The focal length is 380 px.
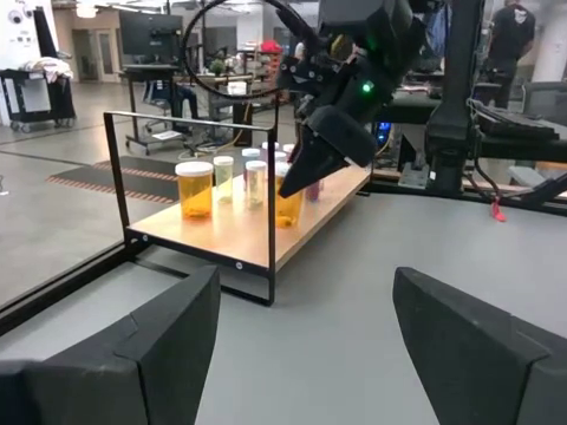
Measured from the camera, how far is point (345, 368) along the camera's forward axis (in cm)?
32.6

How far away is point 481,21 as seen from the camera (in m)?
0.572

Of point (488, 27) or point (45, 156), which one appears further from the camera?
point (45, 156)

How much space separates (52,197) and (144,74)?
1.360 m

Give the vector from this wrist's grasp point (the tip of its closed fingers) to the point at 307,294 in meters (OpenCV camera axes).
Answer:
(0.019, 0.070, 0.313)

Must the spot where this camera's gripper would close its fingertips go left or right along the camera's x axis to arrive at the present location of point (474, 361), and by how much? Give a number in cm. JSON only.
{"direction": "right", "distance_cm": 2.8}

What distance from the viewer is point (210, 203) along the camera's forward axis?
498mm

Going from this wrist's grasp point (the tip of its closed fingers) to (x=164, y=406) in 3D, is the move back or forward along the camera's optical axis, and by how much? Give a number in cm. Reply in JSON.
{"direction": "back", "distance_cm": 4.4}

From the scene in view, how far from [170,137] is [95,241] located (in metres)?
1.699

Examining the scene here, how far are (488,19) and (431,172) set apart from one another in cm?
25.8

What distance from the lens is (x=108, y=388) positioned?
0.158 feet

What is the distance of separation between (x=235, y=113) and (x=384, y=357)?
3331 mm

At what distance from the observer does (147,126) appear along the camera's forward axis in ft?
11.382

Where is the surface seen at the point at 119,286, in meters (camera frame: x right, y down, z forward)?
(-0.184, 0.083, 0.424)

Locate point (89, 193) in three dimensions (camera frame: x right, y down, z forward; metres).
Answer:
(-1.354, -0.137, 2.619)

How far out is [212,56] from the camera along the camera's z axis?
352.1cm

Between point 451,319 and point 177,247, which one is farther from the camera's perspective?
point 177,247

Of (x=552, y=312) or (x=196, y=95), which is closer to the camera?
(x=552, y=312)

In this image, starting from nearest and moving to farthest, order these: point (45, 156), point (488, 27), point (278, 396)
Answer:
1. point (278, 396)
2. point (488, 27)
3. point (45, 156)

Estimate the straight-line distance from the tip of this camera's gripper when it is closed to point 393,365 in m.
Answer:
0.262

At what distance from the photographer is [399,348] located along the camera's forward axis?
34.8 cm

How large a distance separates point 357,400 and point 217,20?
4.091 m

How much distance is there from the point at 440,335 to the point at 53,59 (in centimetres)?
429.9

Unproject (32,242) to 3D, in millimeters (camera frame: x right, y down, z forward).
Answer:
(-1333, 159, 1979)

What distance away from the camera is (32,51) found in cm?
350.0

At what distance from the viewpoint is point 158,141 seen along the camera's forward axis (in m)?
3.467

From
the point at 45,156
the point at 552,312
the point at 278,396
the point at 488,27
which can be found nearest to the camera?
the point at 278,396
